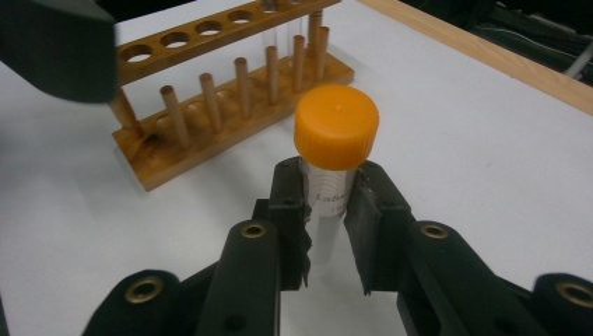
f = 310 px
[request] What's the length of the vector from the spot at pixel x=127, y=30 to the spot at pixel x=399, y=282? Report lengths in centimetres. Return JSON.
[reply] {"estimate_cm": 46.1}
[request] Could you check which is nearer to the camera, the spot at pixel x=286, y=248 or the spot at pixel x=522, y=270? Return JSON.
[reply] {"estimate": "spot at pixel x=286, y=248"}
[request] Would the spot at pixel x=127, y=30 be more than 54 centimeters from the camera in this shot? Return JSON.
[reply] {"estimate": false}
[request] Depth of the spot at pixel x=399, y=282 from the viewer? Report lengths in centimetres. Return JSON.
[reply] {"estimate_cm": 8.0}
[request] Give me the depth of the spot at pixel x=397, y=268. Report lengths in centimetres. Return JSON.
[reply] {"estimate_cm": 7.8}
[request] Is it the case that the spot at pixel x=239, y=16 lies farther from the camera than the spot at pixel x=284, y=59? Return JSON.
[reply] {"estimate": false}
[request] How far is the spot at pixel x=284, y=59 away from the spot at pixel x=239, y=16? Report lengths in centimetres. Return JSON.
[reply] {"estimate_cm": 8.5}
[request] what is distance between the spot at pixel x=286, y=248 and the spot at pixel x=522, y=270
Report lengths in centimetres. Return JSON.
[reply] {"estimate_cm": 21.7}
